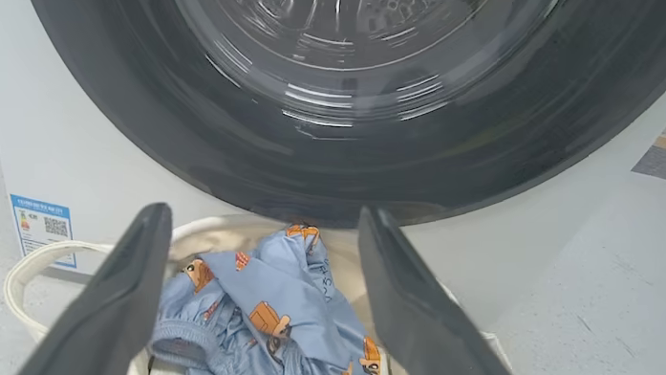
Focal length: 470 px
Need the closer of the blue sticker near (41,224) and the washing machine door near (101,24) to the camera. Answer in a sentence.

The washing machine door is nearer.

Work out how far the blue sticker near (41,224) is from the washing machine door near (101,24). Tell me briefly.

Roughly 0.315 m in a straight line.

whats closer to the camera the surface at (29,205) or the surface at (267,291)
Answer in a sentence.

The surface at (267,291) is nearer.

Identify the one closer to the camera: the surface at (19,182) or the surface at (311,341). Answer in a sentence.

It looks like the surface at (311,341) is nearer.

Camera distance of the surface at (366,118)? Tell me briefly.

Close to 0.424 m.

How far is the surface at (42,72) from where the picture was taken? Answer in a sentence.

Its depth is about 0.396 m.

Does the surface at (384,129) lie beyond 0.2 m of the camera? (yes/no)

Yes.

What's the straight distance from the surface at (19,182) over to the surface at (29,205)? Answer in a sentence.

The distance is about 0.036 m.

